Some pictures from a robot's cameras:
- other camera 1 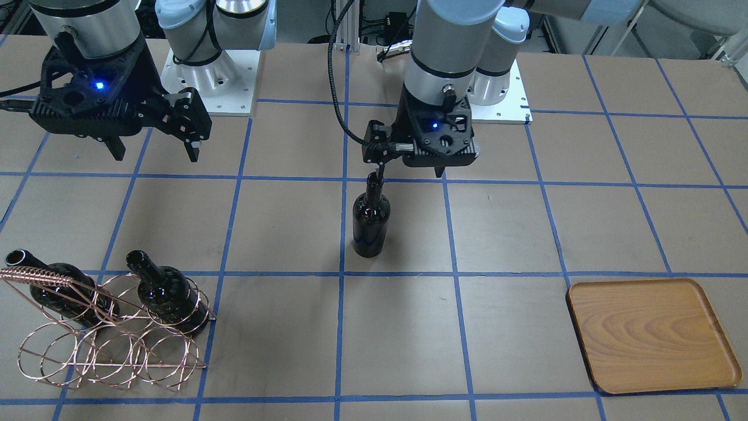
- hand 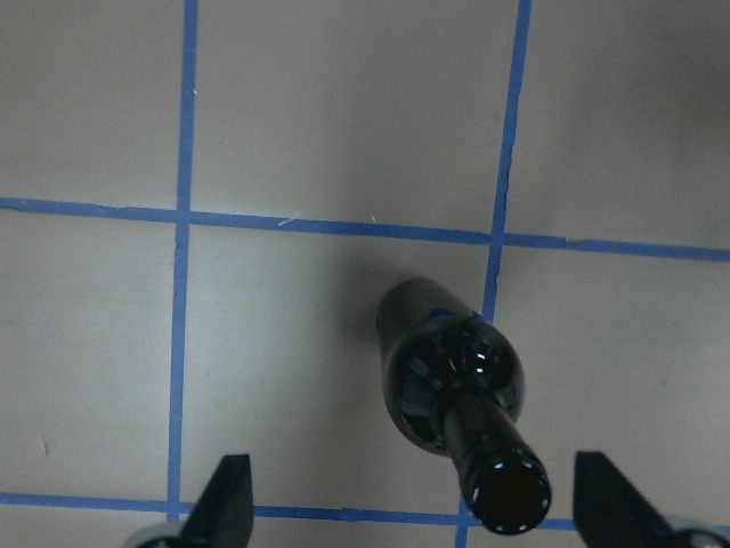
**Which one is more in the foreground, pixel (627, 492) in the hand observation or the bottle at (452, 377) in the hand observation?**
Pixel (627, 492) in the hand observation.

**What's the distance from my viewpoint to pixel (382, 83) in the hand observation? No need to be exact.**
39 cm.

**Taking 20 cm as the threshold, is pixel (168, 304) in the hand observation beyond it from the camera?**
Yes.

